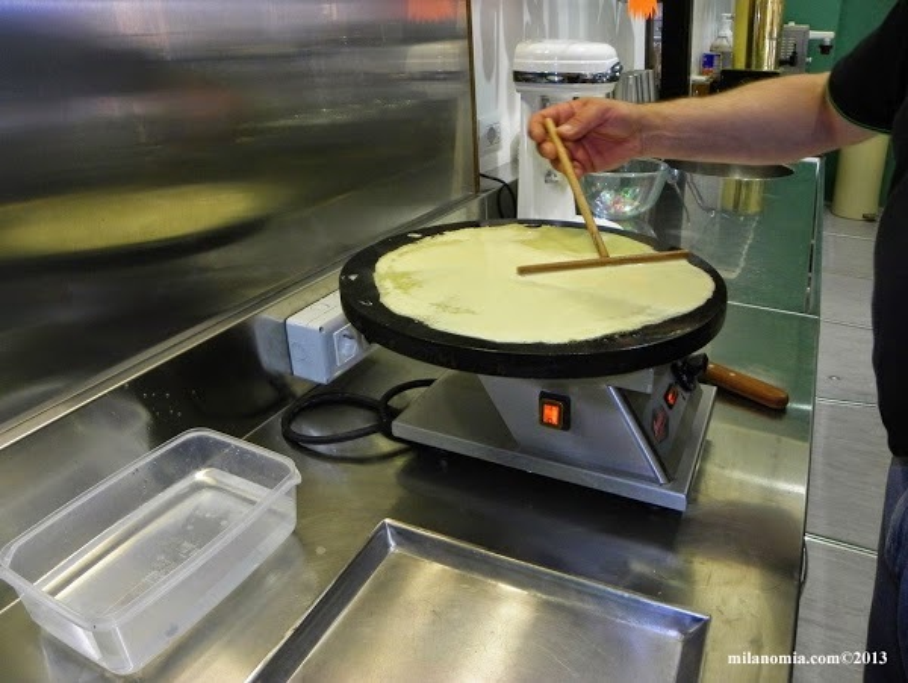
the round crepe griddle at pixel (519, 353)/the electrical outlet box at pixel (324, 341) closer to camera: the round crepe griddle
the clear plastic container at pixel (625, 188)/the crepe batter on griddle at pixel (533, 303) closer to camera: the crepe batter on griddle
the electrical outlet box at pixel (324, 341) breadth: 4.0 inches
